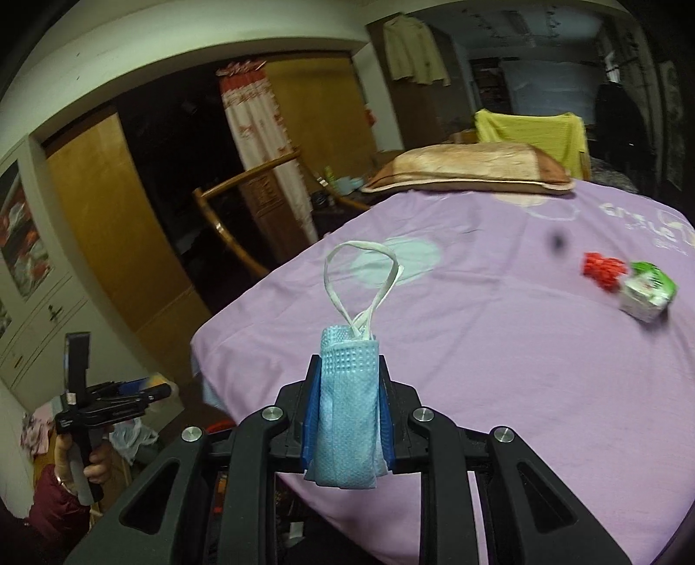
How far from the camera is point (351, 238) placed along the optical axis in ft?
1.686

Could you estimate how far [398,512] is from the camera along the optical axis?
0.135 m

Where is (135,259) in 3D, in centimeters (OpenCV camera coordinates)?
(-116.6, -19.9, 111.4)

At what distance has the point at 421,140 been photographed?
6.550 feet

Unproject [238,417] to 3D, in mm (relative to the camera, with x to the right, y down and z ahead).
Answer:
(-112, 124, 236)

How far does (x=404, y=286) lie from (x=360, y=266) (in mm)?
83

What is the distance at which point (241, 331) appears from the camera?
352 mm

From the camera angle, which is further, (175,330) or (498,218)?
(175,330)

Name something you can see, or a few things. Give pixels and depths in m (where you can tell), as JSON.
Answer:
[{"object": "red crumpled wrapper", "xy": [603, 270]}, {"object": "folded blue face mask", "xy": [347, 417], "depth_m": 0.092}, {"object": "purple tablecloth", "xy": [478, 348], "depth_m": 0.243}, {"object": "tan pillow", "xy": [469, 167], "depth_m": 0.568}, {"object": "green-white carton", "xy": [647, 291]}]

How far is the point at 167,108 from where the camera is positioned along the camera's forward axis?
1525 mm

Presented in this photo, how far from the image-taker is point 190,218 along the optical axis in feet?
8.614

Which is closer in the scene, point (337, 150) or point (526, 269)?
point (526, 269)

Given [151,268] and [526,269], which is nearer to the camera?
[526,269]

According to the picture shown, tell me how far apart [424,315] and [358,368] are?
21.5 cm

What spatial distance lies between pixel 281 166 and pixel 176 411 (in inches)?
65.52

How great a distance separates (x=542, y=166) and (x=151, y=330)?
6.039 feet

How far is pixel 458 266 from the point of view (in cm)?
35.9

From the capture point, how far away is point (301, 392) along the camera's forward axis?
0.089 m
